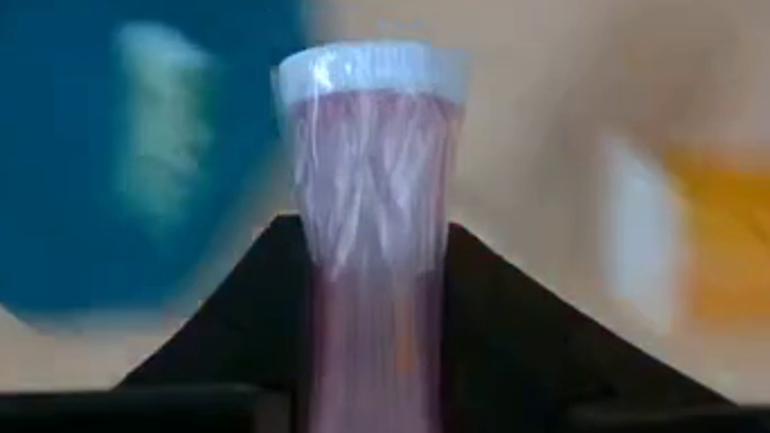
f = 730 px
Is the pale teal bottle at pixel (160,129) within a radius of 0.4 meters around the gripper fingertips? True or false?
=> true
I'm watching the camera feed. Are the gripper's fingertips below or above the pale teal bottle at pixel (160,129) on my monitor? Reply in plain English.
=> The gripper's fingertips appear below the pale teal bottle at pixel (160,129) in the image.
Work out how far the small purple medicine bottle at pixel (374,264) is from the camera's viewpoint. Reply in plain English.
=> The camera is separated from the small purple medicine bottle at pixel (374,264) by 0.091 meters.
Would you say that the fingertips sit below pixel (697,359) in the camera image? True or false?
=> False.
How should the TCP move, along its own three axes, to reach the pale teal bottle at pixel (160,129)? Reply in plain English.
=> Using the gripper's own axes, the move from the fingertips to the pale teal bottle at pixel (160,129) is 0.065 meters to the left, 0.031 meters down and 0.148 meters forward.
